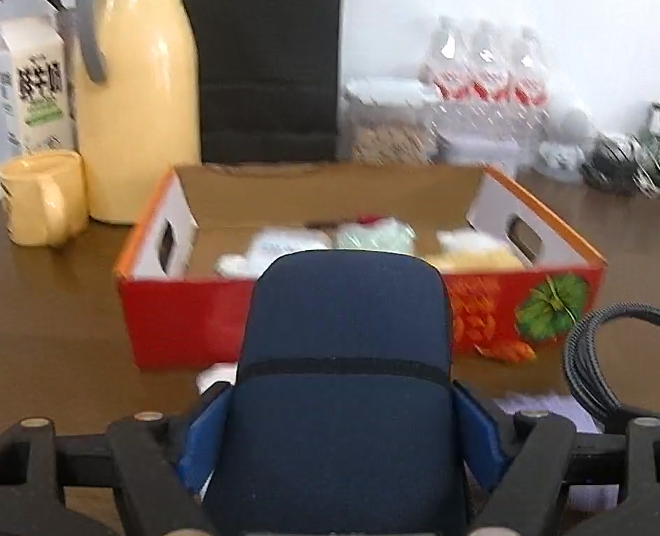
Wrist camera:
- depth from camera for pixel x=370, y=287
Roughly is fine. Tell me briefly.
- Close to 6 inches.
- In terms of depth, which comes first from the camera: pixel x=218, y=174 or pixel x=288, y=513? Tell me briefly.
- It looks like pixel x=288, y=513 is nearer.
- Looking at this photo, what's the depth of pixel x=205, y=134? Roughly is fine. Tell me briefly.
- I'd say 25 inches.
